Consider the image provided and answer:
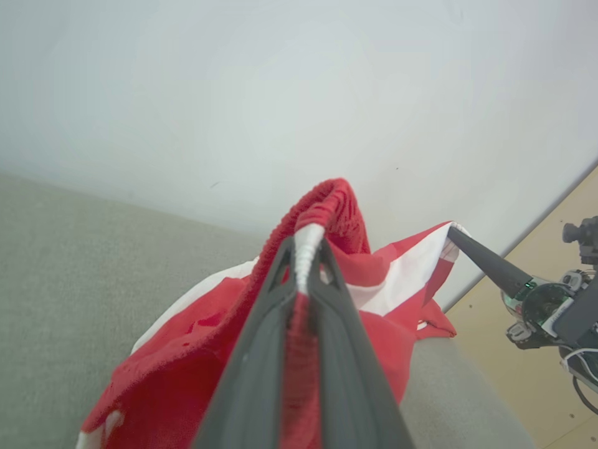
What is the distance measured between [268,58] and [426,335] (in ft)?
1.910

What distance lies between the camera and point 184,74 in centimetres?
47.3

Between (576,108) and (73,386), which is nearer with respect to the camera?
(73,386)

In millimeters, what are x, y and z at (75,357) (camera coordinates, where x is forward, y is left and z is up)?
(190, 147, -88)

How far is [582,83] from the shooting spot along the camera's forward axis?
83.8cm

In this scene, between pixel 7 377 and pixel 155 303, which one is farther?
pixel 155 303

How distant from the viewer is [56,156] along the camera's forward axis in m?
0.461

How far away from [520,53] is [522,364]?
1.088 meters

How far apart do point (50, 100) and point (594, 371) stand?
696 millimetres

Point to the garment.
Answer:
[194, 361]

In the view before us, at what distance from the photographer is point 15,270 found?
212 millimetres

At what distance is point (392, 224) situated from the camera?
2.907 ft

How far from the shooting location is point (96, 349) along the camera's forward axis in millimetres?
203

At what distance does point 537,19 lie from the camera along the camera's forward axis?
64.2cm

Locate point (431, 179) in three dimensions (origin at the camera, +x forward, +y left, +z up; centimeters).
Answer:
(83.9, -37.1, 12.4)

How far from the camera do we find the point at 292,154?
0.627 m

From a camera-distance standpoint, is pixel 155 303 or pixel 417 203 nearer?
pixel 155 303

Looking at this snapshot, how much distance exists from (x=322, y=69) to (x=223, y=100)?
7.42 inches
